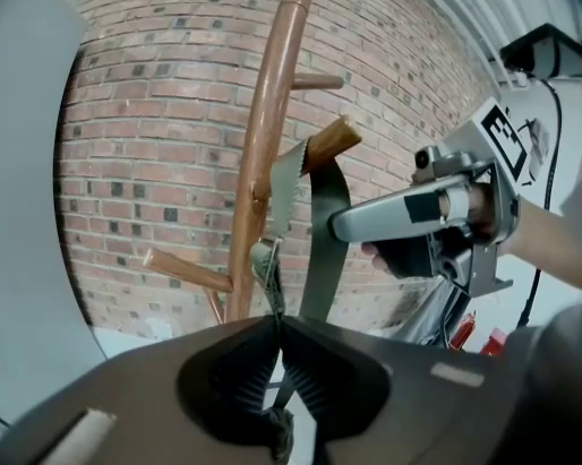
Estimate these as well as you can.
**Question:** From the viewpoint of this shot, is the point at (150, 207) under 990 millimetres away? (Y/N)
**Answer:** Y

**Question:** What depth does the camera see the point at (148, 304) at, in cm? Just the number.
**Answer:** 48.0

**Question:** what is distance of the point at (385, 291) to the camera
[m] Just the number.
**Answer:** 0.796

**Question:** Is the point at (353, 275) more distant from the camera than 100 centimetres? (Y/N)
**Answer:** N

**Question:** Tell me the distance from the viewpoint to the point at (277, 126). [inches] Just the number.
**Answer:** 5.3

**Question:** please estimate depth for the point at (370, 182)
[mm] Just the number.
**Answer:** 571

